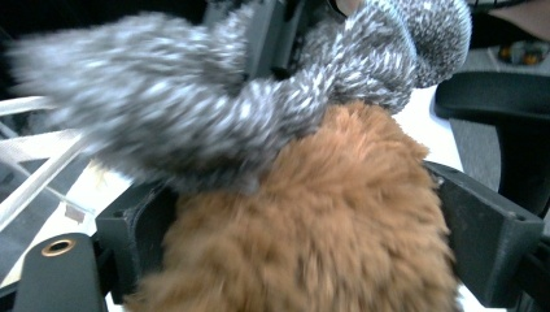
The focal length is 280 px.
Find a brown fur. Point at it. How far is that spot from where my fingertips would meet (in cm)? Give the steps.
Where the fingertips would meet: at (299, 174), depth ≈ 11.4 cm
Brown fur: at (327, 243), depth ≈ 6.6 cm
Forward = object depth - fingertip depth = 6.6 - 11.4 = -4.8 cm
Right of the fingertips ≈ 0.3 cm
Down from the fingertips ≈ 1.3 cm
Total distance = sqrt(forward^2 + right^2 + down^2) = sqrt((-4.8)^2 + 0.3^2 + 1.3^2) = 5.0 cm
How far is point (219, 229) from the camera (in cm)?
6.8
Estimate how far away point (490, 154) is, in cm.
102.1
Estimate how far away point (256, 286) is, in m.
0.062
